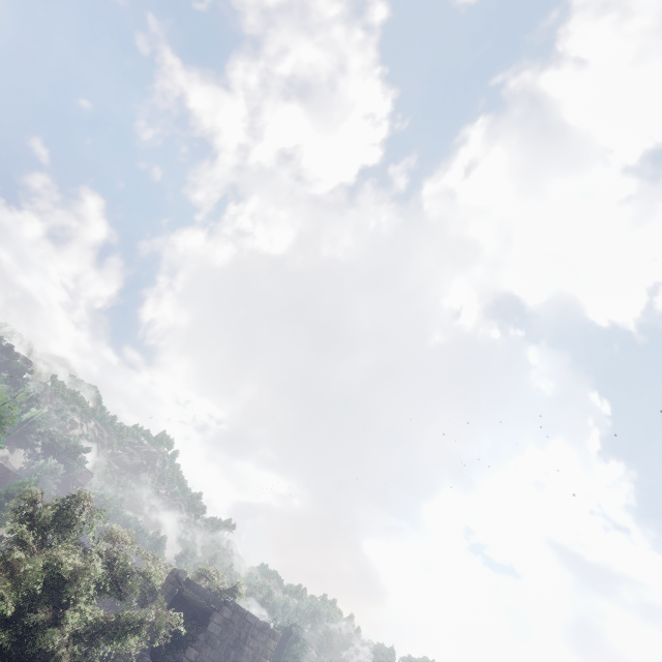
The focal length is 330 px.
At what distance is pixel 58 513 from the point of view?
37.8 feet

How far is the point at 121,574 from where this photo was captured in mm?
12211

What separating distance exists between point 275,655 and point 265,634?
2559 centimetres

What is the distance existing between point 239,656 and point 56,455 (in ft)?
260

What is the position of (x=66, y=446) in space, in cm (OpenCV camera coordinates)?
(-5993, 2615, 7506)

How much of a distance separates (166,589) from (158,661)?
13.7ft

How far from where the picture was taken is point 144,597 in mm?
22891

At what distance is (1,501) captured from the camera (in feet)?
98.6

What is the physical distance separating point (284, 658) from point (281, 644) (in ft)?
7.64

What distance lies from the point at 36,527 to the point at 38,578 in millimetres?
3480

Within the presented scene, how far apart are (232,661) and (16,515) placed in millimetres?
13815

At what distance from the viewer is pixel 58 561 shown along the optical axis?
984 cm

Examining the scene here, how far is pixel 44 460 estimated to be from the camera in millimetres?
61156

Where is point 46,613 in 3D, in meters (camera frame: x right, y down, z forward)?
(-7.67, 7.61, 8.91)

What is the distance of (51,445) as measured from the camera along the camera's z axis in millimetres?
69688

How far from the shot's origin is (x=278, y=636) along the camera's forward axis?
19.5 meters

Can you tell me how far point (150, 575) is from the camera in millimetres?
12672

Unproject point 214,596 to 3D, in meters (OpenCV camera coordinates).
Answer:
(-8.35, 19.04, 23.75)
